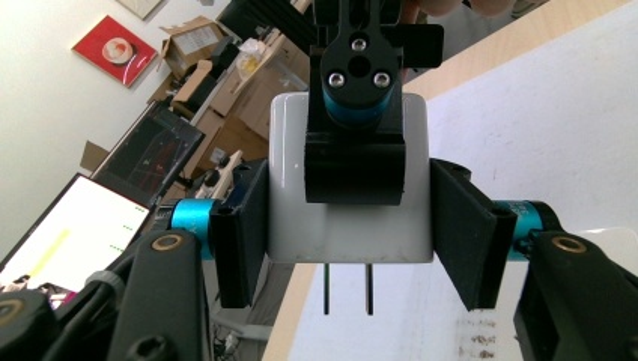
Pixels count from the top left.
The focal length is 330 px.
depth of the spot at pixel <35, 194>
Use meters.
3.17 m.
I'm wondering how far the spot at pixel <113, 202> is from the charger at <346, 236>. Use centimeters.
247 cm.
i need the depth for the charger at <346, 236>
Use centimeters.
9 cm.
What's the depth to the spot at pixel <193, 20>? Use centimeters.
380 cm.
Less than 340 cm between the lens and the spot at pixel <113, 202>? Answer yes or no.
Yes.
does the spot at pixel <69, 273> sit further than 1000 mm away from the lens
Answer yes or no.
Yes.
